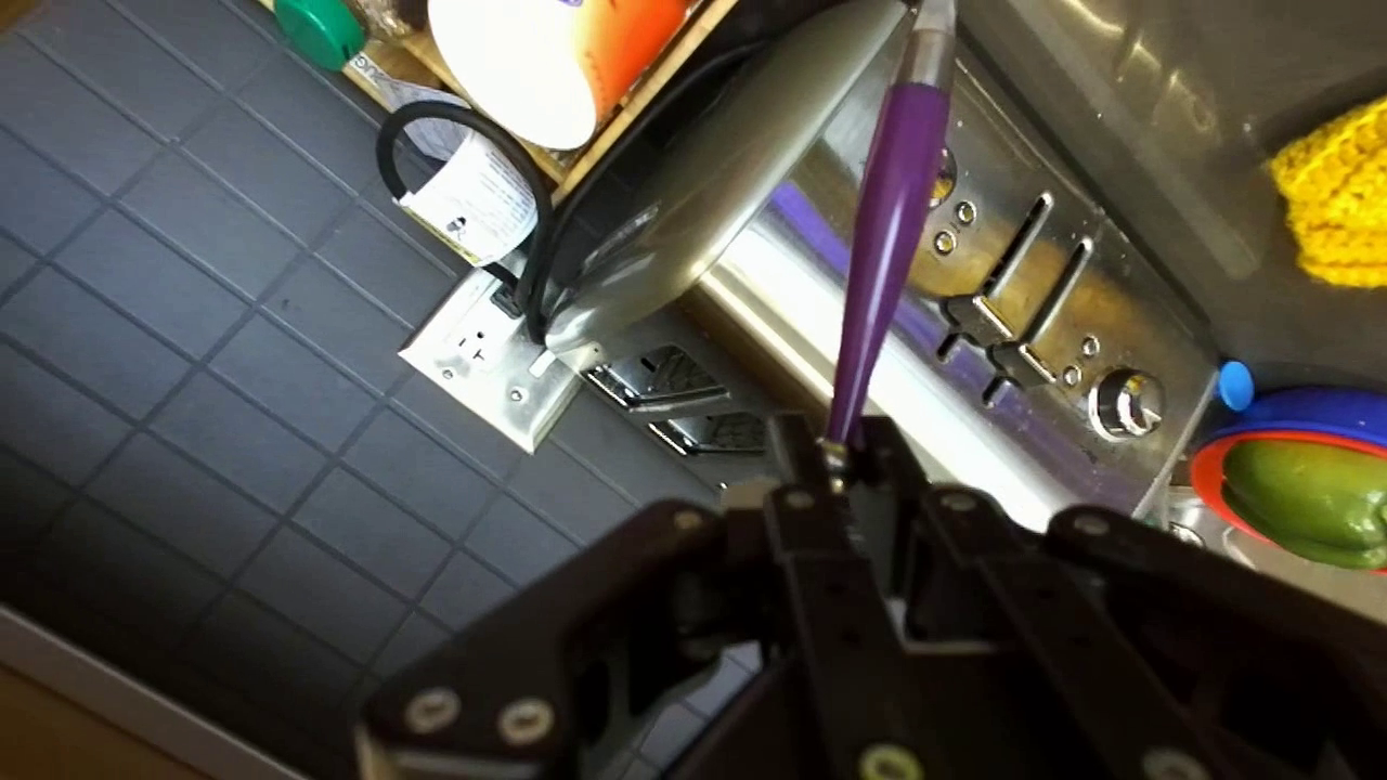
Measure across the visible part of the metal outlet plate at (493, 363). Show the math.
Actual size: about 11.3 cm
Edge pixels: (437, 309), (564, 409)
Apparent size = sqrt((564 - 437)^2 + (409 - 309)^2) = 162 px
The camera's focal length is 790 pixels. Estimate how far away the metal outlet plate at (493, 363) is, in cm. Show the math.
Distance = focal length * actual size / apparent size = 790 * 11.3 / 162 = 55.1 cm
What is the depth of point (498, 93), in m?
0.32
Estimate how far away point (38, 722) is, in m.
0.39
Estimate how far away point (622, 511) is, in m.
0.60
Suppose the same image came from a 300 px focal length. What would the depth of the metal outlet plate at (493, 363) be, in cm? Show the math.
Distance = focal length * actual size / apparent size = 300 * 11.3 / 162 = 20.9 cm
